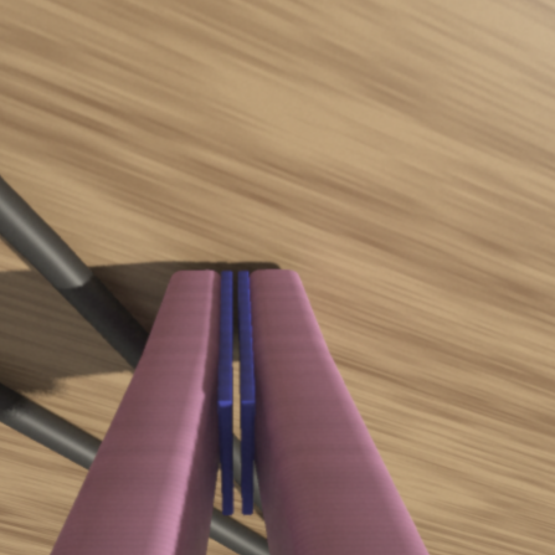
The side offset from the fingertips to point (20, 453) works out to 4.8 centimeters left.
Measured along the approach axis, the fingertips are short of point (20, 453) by 0.6 centimeters.
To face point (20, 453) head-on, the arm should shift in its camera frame down.
